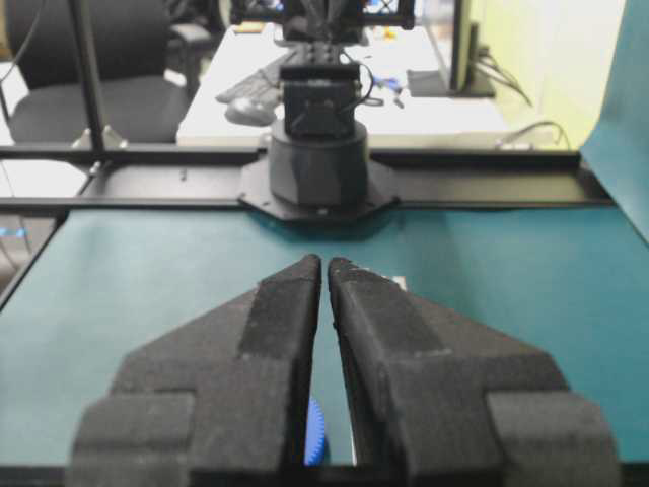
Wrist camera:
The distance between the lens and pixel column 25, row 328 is 62.4 centimeters.
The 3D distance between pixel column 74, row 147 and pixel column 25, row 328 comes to 43.6 centimeters.
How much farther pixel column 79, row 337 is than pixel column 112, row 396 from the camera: 53.4 centimeters.
